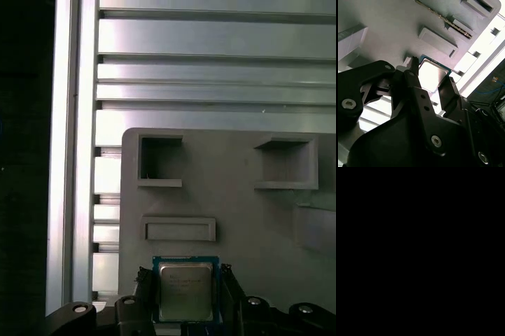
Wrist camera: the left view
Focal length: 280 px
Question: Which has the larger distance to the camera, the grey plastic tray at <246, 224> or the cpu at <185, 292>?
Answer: In this photo, of the grey plastic tray at <246, 224> and the cpu at <185, 292>, the more distant one is the grey plastic tray.

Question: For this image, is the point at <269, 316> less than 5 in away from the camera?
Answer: yes

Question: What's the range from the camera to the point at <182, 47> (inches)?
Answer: In camera coordinates, the point at <182, 47> has a depth of 9.4 in.

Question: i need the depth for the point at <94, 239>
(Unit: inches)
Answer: The point at <94, 239> appears at a camera distance of 9.0 in.

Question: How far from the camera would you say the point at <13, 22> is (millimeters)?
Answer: The z-distance from the camera to the point at <13, 22> is 1103 mm.

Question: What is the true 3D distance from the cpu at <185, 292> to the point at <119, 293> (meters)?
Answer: Going straight from the cpu at <185, 292> to the point at <119, 293> covers 0.096 m.

